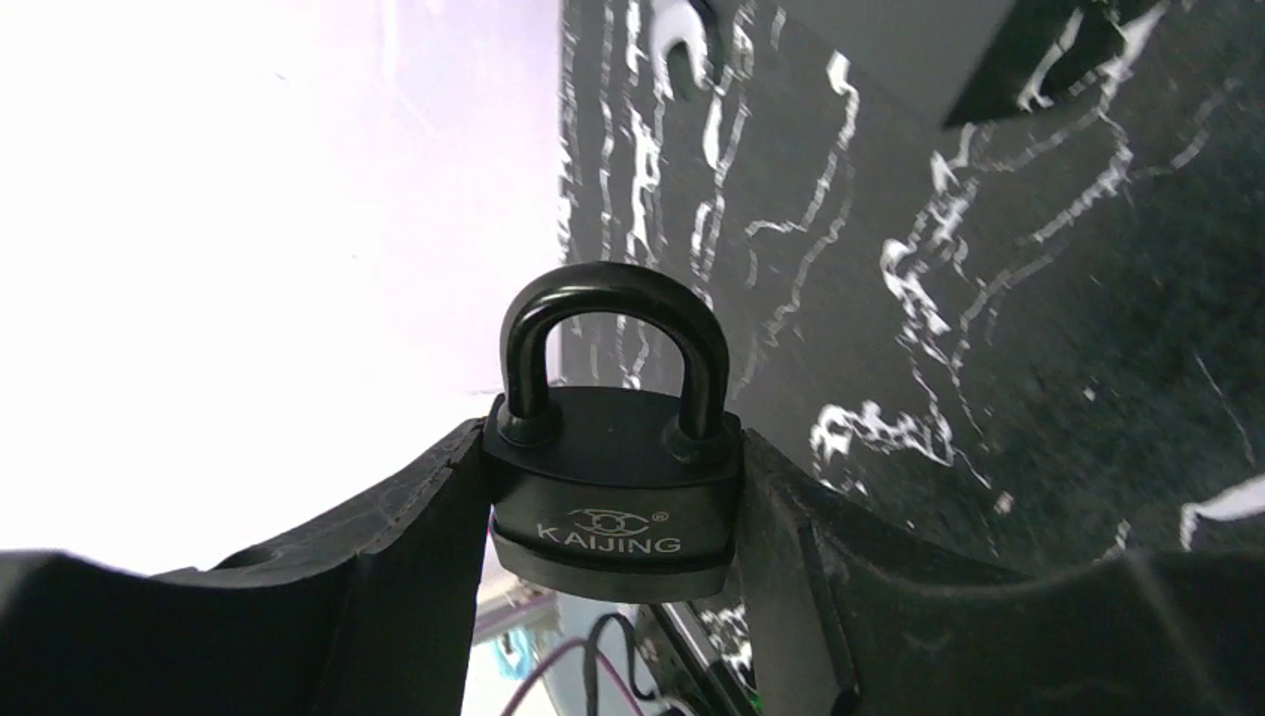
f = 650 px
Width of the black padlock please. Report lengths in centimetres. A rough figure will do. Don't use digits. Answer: Five centimetres
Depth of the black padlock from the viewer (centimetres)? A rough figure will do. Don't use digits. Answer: Thirteen centimetres
